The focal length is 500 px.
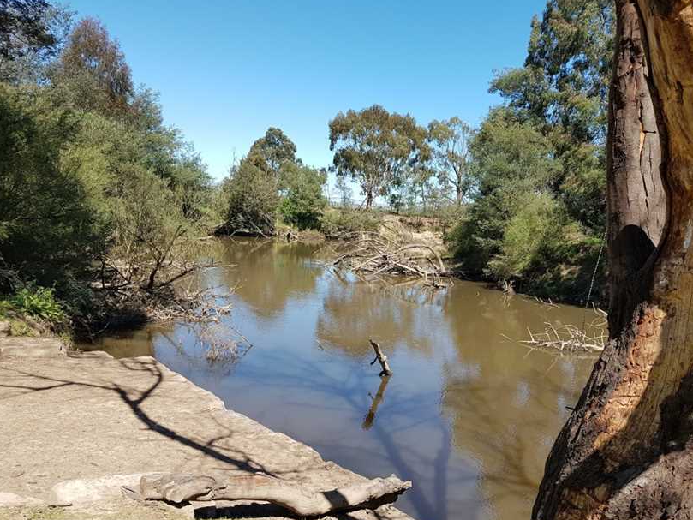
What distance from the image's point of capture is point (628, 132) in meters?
1.99

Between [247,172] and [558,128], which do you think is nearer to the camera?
[558,128]

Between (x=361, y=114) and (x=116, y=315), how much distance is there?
38.1 meters

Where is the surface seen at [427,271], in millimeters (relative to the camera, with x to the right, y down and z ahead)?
(3417, 465, 20904)

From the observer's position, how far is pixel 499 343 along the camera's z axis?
11.6 m

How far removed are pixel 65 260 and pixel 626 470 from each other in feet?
32.7

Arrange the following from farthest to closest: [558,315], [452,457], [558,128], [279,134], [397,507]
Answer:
[279,134], [558,128], [558,315], [452,457], [397,507]

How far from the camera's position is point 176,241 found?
39.9 ft

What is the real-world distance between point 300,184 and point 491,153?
19263 mm

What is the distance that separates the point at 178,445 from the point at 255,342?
19.2 feet

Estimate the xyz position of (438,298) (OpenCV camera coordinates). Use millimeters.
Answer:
(3174, 1332, 17240)

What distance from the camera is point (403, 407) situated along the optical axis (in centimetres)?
753

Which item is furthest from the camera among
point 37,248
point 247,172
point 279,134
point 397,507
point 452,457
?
point 279,134

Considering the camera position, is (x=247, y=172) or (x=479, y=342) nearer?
(x=479, y=342)

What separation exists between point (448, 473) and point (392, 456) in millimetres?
695

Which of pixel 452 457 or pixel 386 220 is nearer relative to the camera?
pixel 452 457

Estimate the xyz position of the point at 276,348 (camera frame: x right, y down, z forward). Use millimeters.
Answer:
(-1430, 1795, 10184)

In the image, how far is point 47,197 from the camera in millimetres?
8465

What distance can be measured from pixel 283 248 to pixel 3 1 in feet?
76.0

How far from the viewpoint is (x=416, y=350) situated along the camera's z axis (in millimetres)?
10777

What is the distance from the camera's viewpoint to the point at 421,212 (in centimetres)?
3711

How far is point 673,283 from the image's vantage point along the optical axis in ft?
5.42

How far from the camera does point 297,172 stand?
3941 centimetres
